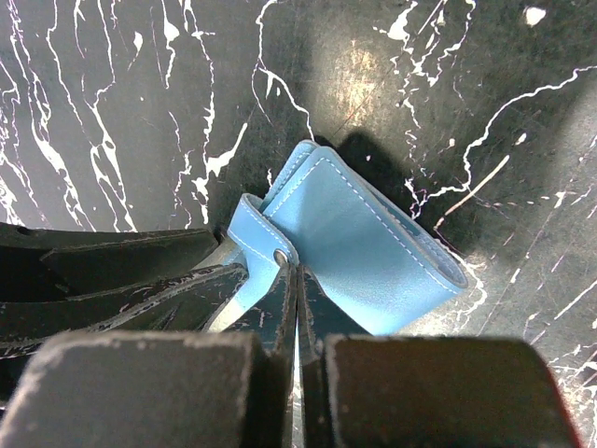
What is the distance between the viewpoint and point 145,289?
14.1 centimetres

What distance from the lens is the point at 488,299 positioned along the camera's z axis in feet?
0.462

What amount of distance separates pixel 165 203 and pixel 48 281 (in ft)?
0.238

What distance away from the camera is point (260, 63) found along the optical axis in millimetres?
142

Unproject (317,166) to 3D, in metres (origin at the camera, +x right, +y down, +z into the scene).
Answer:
(0.005, -0.021, 0.127)

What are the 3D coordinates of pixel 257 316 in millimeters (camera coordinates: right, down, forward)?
(-11, 22, 92)

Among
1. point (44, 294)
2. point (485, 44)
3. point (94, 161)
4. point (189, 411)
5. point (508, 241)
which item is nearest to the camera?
point (189, 411)

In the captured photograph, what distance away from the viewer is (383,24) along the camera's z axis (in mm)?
116

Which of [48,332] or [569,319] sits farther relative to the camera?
[569,319]

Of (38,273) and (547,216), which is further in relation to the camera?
(38,273)

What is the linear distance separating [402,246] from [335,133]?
0.050 metres

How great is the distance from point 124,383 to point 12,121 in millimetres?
288

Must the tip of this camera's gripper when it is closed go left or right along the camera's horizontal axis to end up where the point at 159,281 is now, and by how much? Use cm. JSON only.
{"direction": "left", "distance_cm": 5.6}

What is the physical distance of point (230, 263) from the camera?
0.606 feet

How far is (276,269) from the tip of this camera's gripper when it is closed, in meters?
0.012

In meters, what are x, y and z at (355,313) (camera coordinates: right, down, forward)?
(0.021, 0.034, 0.146)

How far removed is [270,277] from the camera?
0.164m

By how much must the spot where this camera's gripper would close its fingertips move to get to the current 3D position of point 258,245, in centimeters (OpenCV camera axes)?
(-1.7, -1.2, 0.8)

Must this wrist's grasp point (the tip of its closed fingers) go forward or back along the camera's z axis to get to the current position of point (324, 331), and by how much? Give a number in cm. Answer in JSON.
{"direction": "back", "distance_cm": 6.7}

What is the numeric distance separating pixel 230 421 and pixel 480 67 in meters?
0.118

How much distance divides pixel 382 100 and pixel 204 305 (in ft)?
0.369

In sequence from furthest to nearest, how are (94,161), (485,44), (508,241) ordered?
(94,161), (508,241), (485,44)

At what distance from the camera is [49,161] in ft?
0.793

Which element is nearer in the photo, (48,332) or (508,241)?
(48,332)

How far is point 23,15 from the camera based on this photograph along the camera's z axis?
0.630ft

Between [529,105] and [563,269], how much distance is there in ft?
0.187

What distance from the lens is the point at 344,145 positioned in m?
0.141
